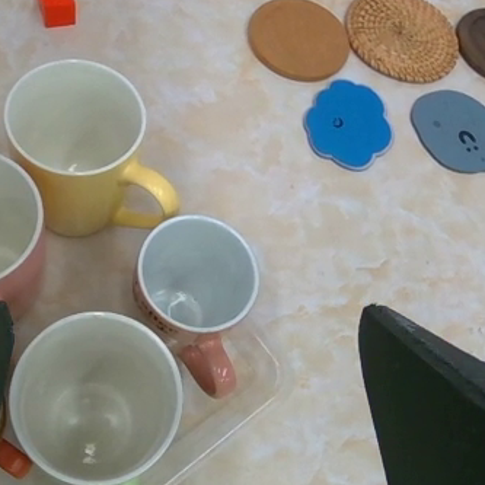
Q1. If the yellow cup at (x=73, y=109) were slid straight up to the top edge of the photo, would it still be in the right half?
A1. No

Q2. For an observer opposite the camera and looking at it, does the pinkish cup at (x=198, y=275) appear to the left of the yellow cup at (x=73, y=109)?
A2. Yes

Q3. If this image were displayed mirrored, would the blue cloud coaster at (x=348, y=127) show up on the right or left half?
A3. Left

